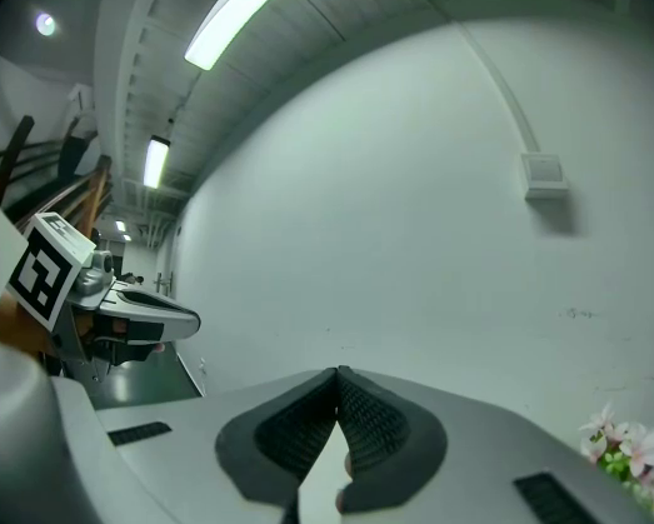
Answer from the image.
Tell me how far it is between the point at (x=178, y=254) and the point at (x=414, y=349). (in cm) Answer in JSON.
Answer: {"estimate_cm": 307.8}
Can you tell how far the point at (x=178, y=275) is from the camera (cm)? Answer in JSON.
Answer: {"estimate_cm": 218.2}
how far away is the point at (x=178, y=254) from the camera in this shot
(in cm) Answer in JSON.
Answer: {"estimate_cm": 236.2}
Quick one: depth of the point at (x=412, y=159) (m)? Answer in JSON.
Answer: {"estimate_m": 0.425}
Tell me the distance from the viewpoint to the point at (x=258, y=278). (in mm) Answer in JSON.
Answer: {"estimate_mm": 792}
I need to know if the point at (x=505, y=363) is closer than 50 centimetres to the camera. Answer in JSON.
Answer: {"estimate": true}
